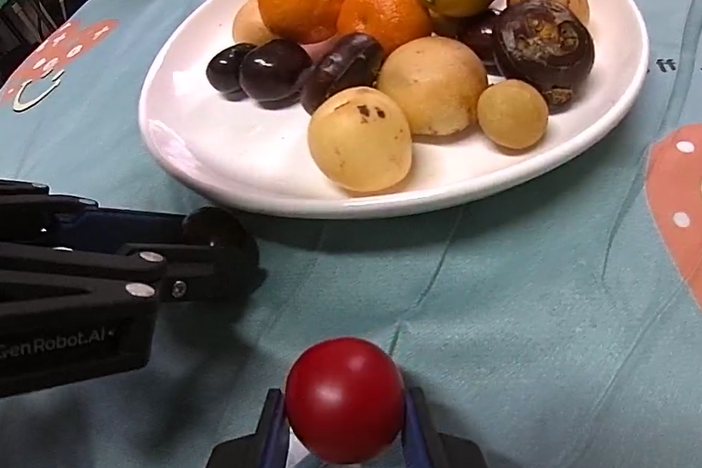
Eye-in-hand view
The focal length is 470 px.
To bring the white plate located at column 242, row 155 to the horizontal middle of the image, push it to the right.
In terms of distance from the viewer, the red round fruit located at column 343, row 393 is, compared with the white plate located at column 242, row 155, closer.
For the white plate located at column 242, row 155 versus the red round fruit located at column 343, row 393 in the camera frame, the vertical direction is up.
